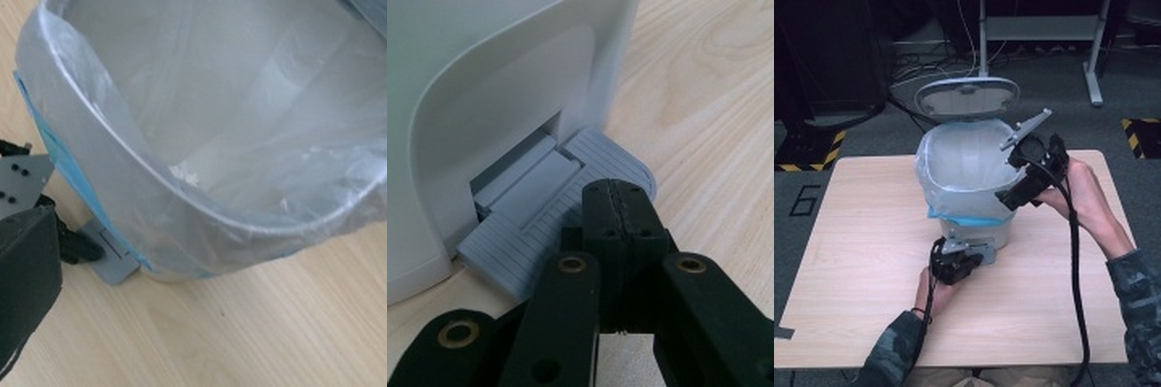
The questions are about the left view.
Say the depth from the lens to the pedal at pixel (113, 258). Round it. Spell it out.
Thirty-five centimetres
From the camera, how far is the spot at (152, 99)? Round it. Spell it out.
Thirty-three centimetres
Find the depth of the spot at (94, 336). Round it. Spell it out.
Thirty-three centimetres
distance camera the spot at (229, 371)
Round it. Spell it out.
Thirty-four centimetres
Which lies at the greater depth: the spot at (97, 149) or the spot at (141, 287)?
The spot at (141, 287)
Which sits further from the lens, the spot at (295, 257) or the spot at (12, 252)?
The spot at (295, 257)
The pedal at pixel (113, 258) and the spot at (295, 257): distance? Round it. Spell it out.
Twenty-one centimetres
